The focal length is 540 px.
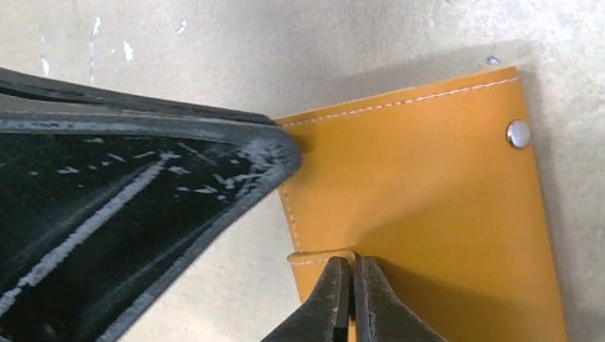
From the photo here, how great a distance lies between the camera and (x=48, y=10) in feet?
0.84

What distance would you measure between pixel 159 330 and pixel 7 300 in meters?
0.17

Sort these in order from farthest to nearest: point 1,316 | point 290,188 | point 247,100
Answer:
point 247,100
point 290,188
point 1,316

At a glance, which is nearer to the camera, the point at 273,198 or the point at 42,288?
the point at 42,288

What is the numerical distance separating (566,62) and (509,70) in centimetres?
1.3

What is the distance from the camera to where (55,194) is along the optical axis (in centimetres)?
12.3

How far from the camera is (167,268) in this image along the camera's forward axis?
132mm

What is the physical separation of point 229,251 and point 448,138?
118mm

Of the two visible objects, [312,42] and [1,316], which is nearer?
[1,316]

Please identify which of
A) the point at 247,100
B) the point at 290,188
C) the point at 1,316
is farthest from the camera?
the point at 247,100

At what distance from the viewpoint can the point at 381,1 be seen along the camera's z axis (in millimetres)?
145

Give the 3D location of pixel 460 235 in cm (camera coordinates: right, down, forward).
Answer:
(4.0, 1.6, 13.1)

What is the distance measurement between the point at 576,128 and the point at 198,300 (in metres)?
0.18

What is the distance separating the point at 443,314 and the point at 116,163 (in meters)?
0.09

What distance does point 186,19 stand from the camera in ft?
0.65

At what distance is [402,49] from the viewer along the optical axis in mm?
145

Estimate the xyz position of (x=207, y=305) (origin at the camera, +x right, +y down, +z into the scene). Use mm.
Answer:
(-42, 61, 242)

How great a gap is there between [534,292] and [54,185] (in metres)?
0.11

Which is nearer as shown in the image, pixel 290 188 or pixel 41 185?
pixel 41 185

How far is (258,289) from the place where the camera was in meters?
0.21

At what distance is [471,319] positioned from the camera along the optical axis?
13.4 centimetres

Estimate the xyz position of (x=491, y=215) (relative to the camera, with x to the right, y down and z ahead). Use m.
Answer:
(0.046, 0.011, 0.127)

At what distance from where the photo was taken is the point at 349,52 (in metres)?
0.16
